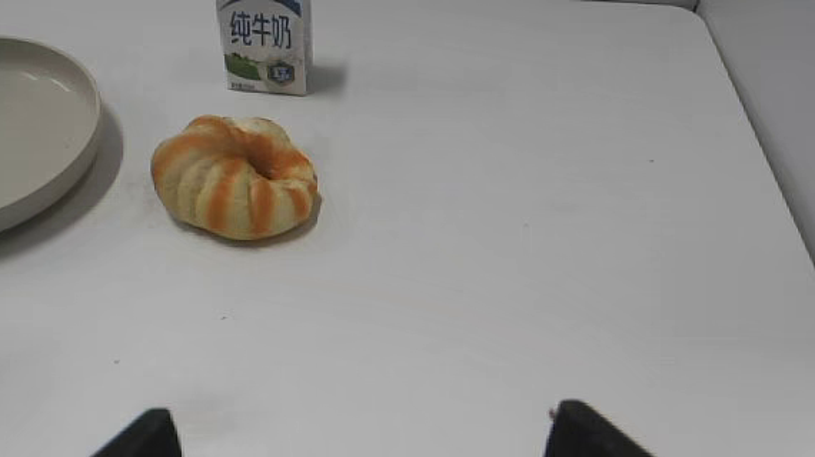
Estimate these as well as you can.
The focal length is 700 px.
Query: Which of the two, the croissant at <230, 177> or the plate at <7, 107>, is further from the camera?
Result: the plate
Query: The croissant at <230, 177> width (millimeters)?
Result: 97mm
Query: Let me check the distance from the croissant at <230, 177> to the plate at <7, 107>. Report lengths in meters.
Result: 0.215m
